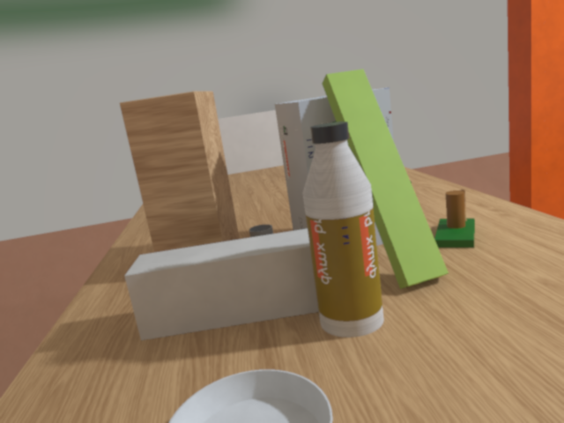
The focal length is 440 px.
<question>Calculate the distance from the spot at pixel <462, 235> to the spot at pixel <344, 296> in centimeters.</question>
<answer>24 centimetres.</answer>
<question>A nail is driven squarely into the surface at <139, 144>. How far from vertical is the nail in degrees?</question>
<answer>90 deg.</answer>
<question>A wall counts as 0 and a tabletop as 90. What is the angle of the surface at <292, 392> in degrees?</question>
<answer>22 deg.</answer>
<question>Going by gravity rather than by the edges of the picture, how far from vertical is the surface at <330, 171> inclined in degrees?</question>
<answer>24 deg.</answer>
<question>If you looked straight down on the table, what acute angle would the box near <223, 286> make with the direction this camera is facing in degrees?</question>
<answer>89 deg.</answer>
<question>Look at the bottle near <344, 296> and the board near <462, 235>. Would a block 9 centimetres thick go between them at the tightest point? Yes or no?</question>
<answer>Yes.</answer>
